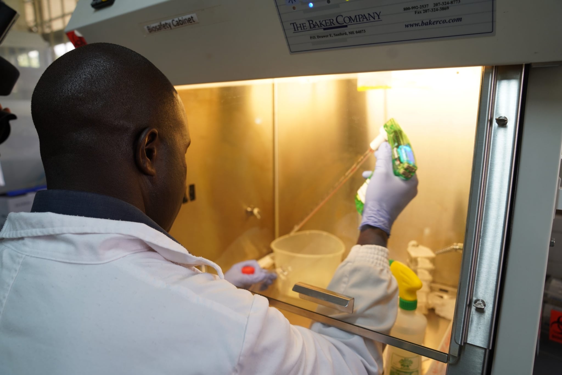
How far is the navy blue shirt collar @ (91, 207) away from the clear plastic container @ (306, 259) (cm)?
61.4 centimetres
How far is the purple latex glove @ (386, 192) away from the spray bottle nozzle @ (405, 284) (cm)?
18.1 centimetres
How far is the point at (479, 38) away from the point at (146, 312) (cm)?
51.5 centimetres
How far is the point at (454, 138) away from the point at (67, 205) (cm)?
76.0 centimetres
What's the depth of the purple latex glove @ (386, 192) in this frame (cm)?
85.6 centimetres
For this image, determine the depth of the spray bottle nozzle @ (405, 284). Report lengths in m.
0.847 metres
